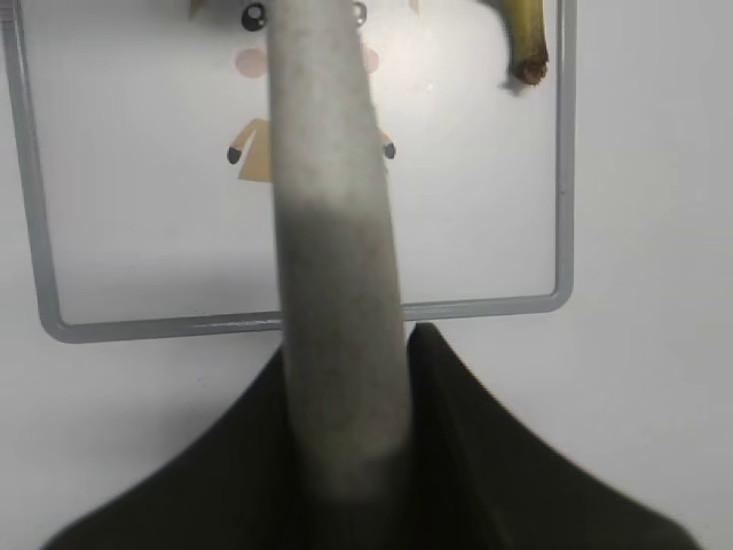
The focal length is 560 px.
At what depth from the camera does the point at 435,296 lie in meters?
0.24

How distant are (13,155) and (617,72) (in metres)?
0.25

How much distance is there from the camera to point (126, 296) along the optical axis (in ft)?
0.77

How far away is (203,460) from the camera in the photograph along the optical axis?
7.3 centimetres

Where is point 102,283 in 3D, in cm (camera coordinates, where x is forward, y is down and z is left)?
(23.4, 1.2, 11.0)

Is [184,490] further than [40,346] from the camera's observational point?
No

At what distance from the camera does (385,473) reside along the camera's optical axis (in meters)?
0.09

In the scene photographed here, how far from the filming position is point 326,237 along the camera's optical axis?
8.5 cm

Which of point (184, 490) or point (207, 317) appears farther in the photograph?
point (207, 317)

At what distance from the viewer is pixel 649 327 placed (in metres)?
0.26

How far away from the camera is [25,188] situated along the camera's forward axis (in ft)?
0.74

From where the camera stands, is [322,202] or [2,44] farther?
[2,44]

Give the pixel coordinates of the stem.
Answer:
(526, 34)

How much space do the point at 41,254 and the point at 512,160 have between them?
0.651 ft

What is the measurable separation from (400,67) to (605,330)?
149mm

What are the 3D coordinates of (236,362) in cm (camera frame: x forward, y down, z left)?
(24.9, 4.8, 5.9)

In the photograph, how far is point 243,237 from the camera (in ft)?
0.77

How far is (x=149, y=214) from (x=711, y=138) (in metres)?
0.24
